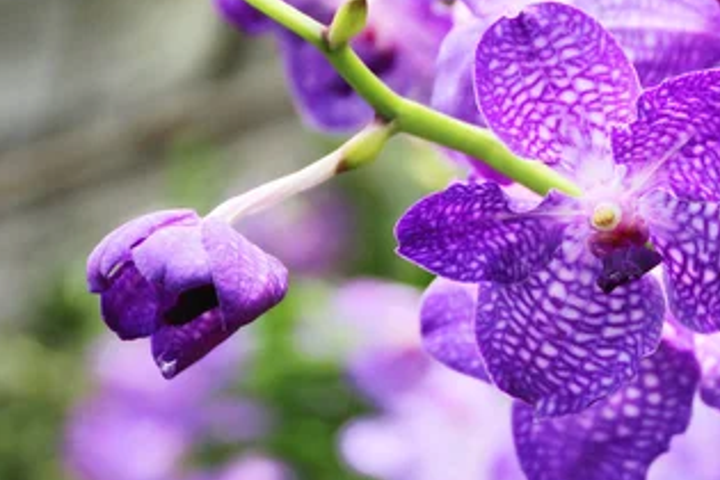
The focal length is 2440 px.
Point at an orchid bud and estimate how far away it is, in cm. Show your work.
Pixel: (181, 284)
Endpoints: (88, 280), (286, 286)
Size in the image = √((286 − 88)² + (286 − 280)²) = 198 px
Actual size ≈ 3.2 cm
Distance from the camera = focal length × actual size / size in the image = 2440 × 3.2 / 198 = 39.4 cm
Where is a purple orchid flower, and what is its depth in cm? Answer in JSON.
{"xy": [620, 213], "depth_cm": 39.5}
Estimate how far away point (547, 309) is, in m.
0.395
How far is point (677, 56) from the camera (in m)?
0.429
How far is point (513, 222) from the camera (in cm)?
39.4
